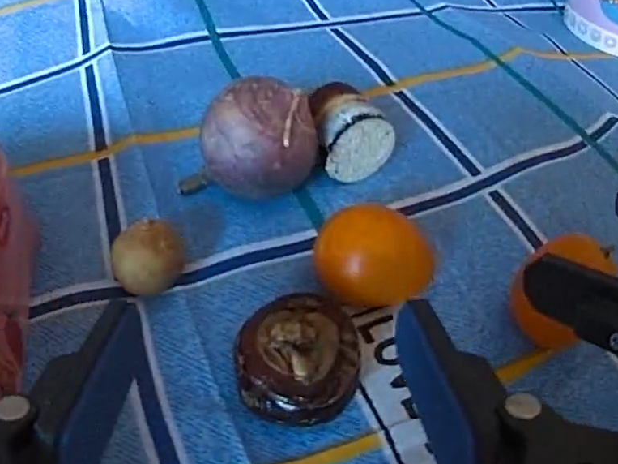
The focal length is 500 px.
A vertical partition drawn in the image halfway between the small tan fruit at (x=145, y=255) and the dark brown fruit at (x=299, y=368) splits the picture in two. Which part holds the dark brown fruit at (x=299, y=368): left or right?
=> right
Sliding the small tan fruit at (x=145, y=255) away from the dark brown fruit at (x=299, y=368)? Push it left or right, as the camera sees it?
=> left
